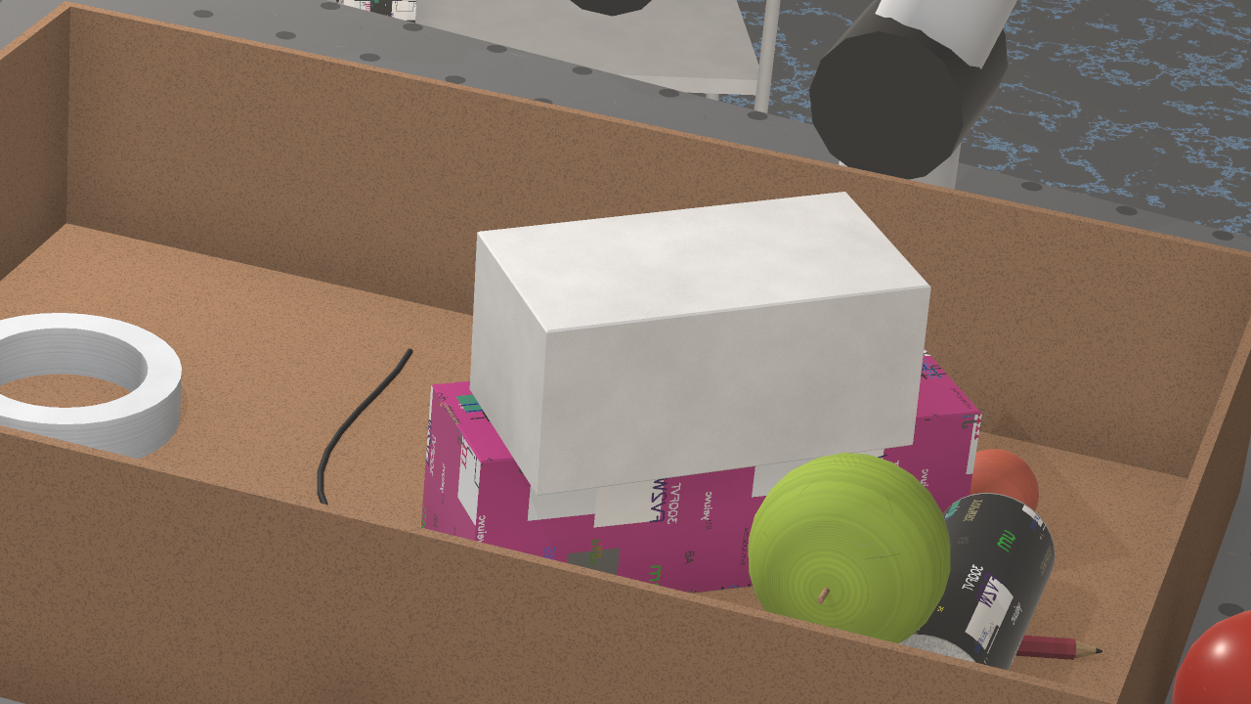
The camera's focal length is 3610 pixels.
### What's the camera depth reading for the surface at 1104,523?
1.63 m

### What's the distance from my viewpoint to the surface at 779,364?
1.47 m

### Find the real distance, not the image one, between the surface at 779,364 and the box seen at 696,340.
0.04 m

